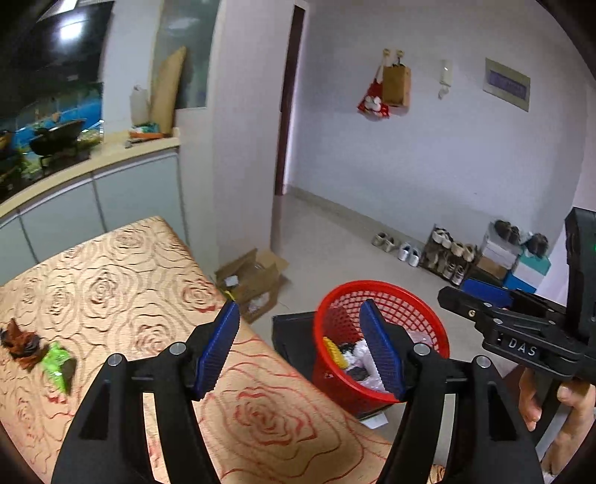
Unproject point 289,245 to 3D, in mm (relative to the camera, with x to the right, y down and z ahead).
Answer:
(-55, -14, 1600)

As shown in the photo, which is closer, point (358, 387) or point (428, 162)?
point (358, 387)

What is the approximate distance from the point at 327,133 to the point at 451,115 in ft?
3.528

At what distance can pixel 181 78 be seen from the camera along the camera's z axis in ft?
2.103

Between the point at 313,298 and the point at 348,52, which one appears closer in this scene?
the point at 313,298

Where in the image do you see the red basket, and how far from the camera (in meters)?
[428,316], 0.311 meters

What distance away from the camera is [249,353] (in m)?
0.226

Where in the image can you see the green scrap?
(56,362)

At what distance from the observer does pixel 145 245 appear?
1.157 feet

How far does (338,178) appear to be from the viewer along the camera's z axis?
1.979 m

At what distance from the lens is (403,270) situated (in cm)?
149.4

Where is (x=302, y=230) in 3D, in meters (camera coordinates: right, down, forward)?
(0.034, -0.134, 1.787)

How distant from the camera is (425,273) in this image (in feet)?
4.888

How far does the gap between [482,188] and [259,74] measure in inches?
61.41

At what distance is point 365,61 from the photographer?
1.318 metres

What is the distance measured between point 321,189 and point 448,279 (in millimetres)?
1383

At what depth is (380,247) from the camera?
1702 mm

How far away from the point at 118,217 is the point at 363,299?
0.907 m

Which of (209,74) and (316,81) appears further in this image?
(316,81)
